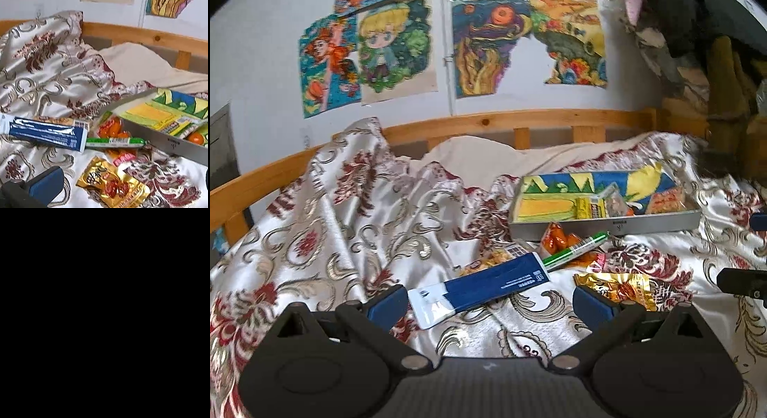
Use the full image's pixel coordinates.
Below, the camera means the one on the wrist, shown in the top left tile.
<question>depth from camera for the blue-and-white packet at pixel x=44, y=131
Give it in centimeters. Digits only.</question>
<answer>36.6</answer>
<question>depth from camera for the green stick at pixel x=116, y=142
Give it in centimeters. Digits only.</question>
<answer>35.3</answer>
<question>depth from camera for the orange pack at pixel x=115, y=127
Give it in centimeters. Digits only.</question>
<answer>38.9</answer>
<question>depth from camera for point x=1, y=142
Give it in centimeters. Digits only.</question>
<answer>33.2</answer>
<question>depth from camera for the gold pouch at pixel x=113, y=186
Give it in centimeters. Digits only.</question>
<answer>28.9</answer>
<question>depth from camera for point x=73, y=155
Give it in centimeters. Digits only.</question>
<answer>34.7</answer>
